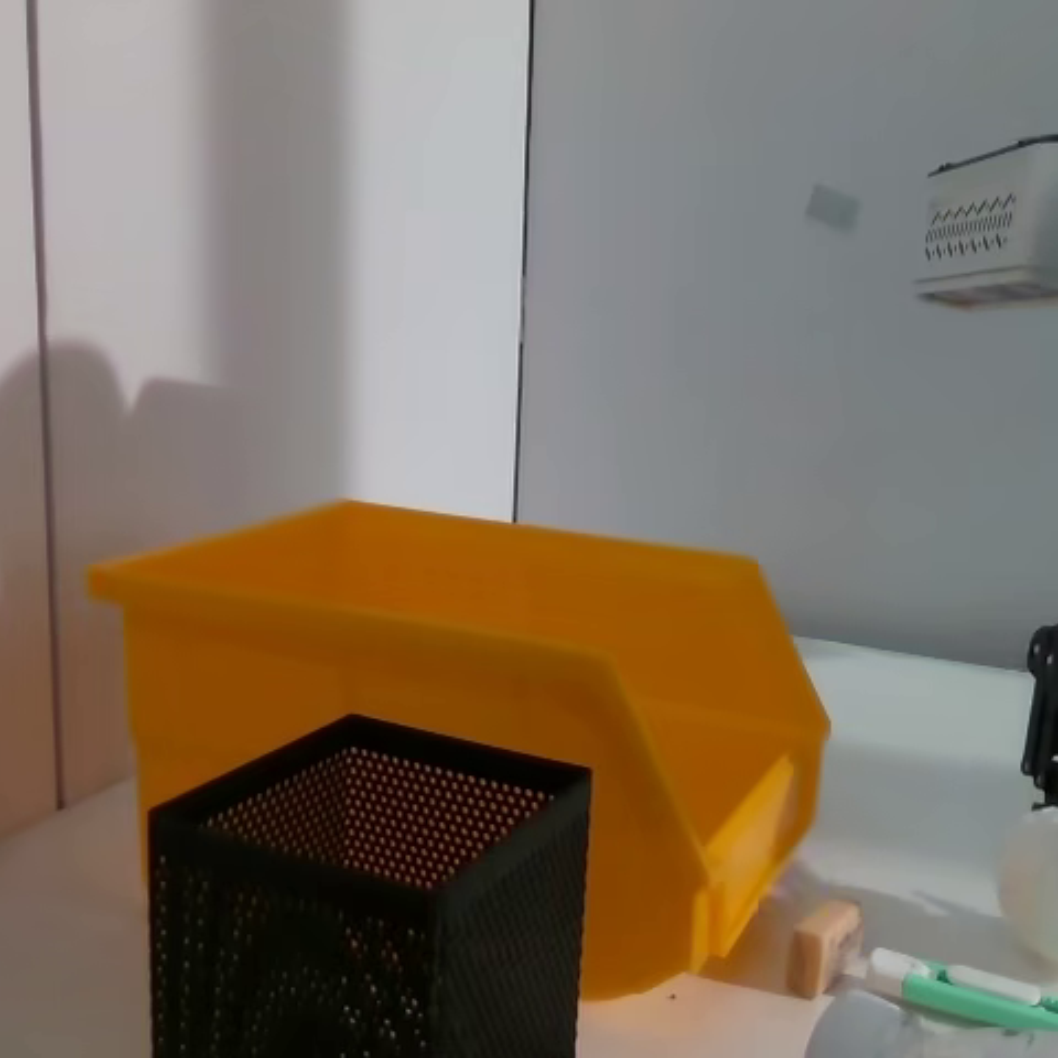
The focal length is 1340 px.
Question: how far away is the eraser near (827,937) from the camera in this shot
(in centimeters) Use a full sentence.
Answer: The eraser near (827,937) lies at roughly 42.6 cm from the camera.

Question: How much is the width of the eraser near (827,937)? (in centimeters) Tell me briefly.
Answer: In reality, the eraser near (827,937) is 3.4 cm wide.

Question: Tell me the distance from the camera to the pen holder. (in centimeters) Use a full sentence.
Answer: The range from the camera to the pen holder is 26.3 cm.

